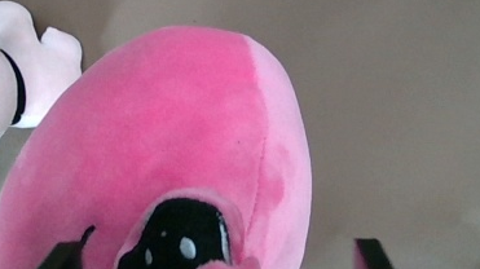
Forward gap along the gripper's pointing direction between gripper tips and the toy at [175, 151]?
0.8 centimetres
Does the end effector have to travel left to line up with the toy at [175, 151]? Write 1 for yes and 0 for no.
1
